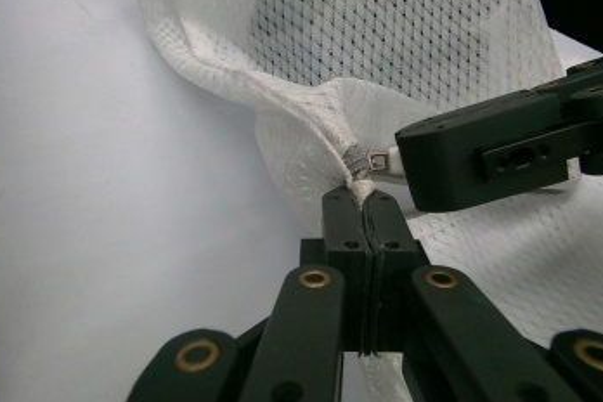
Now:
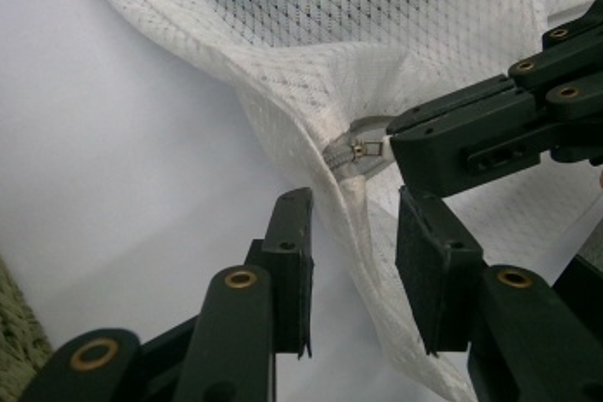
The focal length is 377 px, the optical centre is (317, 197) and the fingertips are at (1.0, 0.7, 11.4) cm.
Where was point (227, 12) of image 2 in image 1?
[258, 66]
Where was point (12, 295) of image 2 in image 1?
out of view
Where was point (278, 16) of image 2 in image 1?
[303, 70]
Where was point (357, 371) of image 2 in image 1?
out of view
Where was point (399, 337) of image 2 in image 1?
out of view
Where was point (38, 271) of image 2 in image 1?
[7, 280]
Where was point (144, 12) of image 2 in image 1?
[188, 62]
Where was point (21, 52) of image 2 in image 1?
[71, 87]
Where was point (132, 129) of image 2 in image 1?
[151, 160]
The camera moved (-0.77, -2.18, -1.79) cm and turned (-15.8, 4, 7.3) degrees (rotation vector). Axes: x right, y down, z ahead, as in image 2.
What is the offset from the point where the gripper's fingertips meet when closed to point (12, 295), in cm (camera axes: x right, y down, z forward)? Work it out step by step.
Same point in image 1: out of view, so can't triangulate
Depth ≈ 13.4 cm
Right of the camera ≈ -11.0 cm
Down from the camera ≈ 3.5 cm
From the fingertips = (right, down, depth) - fingertips = (-11.0, 3.5, 13.4) - (1.0, 0.7, 11.4) = (-12.0, 2.8, 2.0) cm
If I closed now, would that point be between the fingertips? no
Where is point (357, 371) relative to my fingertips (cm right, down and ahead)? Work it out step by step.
Same point in image 1: out of view, so can't triangulate
Depth ≈ 14.8 cm
Right of the camera = (x - centre x) × depth / focal length = (357 - 317) × 14.8 / 377 = 1.6 cm
Down from the camera = (y - centre y) × depth / focal length = (371 - 197) × 14.8 / 377 = 6.8 cm
From the fingertips = (right, down, depth) - fingertips = (1.6, 6.8, 14.8) - (1.0, 0.7, 11.4) = (0.6, 6.1, 3.4) cm
If I closed now, would that point be between the fingertips? no
